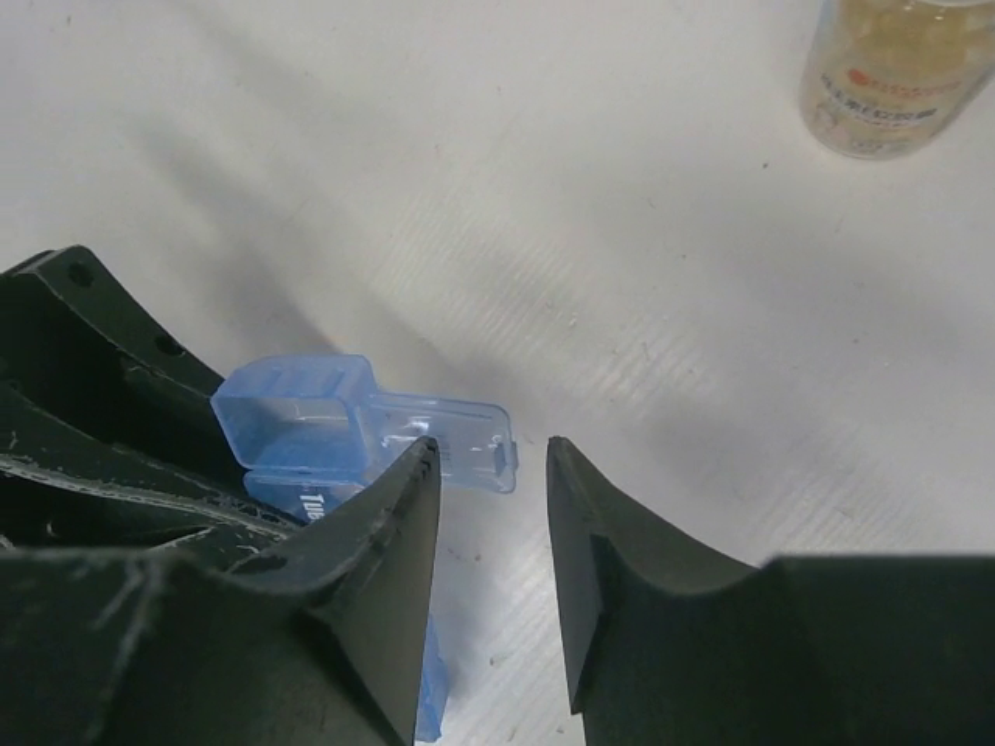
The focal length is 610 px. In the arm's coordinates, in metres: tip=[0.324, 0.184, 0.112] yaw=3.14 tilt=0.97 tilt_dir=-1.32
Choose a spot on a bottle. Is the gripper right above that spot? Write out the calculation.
Bottle: pixel (896, 66)
Going straight down, the gripper lands at: (495, 448)
Gap right in the picture ≈ 0.096 m
Gap up in the picture ≈ 0.098 m
Picture right, in the arm's axes = (cos(yaw), sin(yaw)) = (cos(3.14), sin(3.14)) = (-1.000, 0.002)
Picture up, in the arm's axes = (-sin(yaw), cos(yaw)) = (-0.002, -1.000)
Move = gap right · picture right + gap up · picture up = 0.096 · (-1.000, 0.002) + 0.098 · (-0.002, -1.000) = (-0.096, -0.098) m
Target = tip + move = (0.324, 0.184) + (-0.096, -0.098) = (0.228, 0.086) m
Length of the move = √((-0.096)² + (-0.098)²) = 0.137 m
Lined up (within 0.02 m)? 0.137 ≥ 0.02, so no
